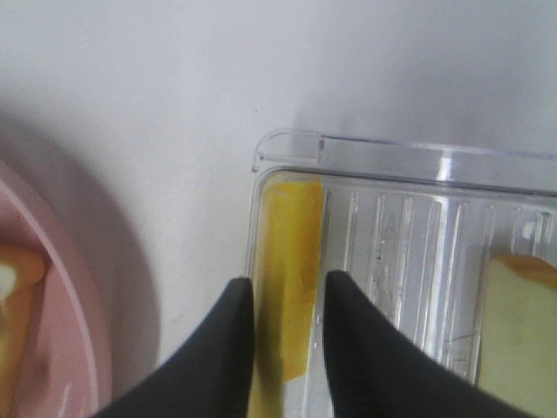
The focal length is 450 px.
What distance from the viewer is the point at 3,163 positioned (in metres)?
0.181

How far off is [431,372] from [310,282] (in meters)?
0.109

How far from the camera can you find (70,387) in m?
0.192

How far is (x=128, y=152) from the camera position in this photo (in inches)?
7.37

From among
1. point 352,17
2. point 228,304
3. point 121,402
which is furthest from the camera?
point 352,17

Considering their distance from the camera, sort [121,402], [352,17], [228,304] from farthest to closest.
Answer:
[352,17], [228,304], [121,402]

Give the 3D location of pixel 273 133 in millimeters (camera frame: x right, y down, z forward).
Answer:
(-2, -31, 184)

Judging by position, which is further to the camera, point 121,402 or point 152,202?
point 152,202

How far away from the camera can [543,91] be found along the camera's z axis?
180mm

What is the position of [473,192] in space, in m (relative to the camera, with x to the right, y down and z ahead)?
(0.080, -0.007, 0.185)

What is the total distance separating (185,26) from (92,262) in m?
0.105

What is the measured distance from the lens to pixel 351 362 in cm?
8.8

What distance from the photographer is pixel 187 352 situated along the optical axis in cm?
8.3

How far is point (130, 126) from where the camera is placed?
18.6 centimetres

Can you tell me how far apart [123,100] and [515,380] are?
0.183 metres

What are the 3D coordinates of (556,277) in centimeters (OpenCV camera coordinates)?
(9.6, 2.3, 15.7)

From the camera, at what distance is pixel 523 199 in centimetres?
18.5

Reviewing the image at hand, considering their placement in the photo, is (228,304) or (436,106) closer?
(228,304)

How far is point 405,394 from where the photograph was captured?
67 millimetres

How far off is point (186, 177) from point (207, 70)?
4.4cm

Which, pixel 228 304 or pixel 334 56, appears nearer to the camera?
pixel 228 304

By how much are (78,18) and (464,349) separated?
20.9cm

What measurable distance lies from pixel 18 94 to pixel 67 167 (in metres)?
0.035
